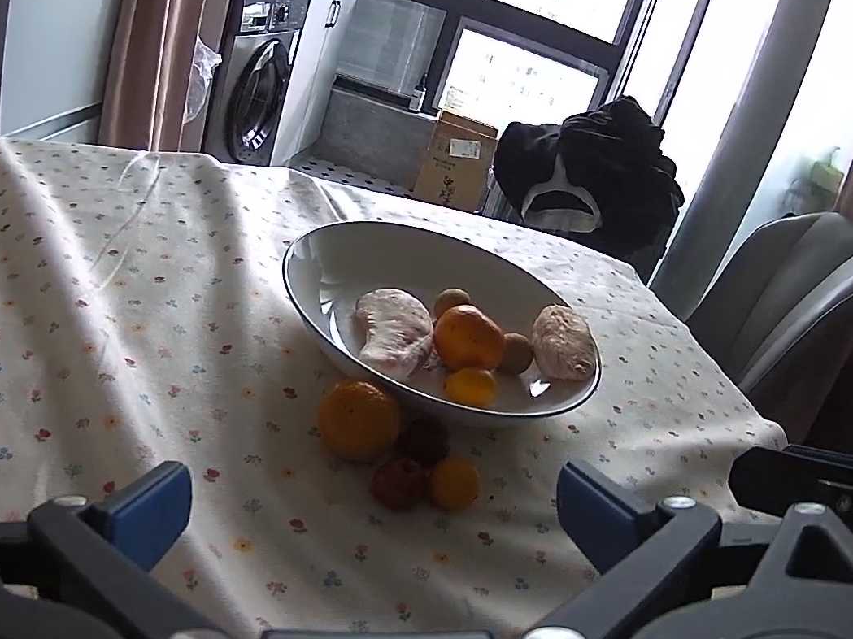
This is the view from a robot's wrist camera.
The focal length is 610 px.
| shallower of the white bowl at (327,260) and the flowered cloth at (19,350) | flowered cloth |
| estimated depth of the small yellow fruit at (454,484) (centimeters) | 27 |
